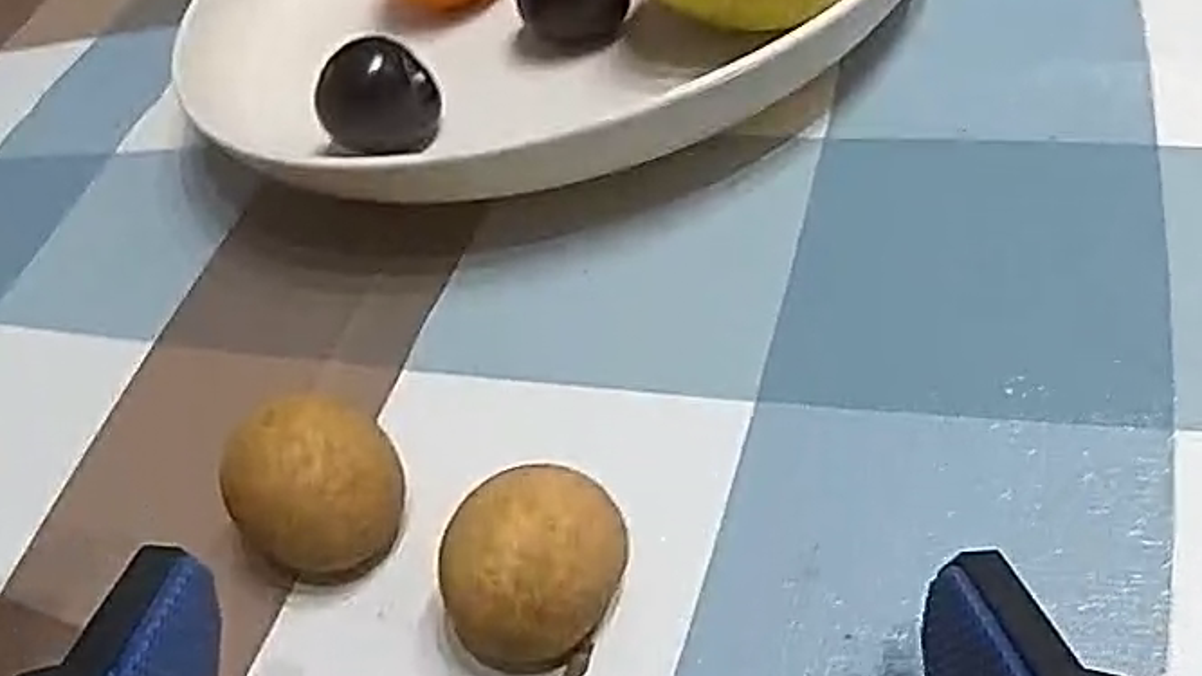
Give me the width of the small tan fruit @ (310, 480), please. Answer: ~29 millimeters
Can you tell how far the plate @ (570, 137) is from the camera? Answer: ~187 millimeters
From the camera, how far is the small tan fruit @ (310, 480)? Answer: ~157 millimeters
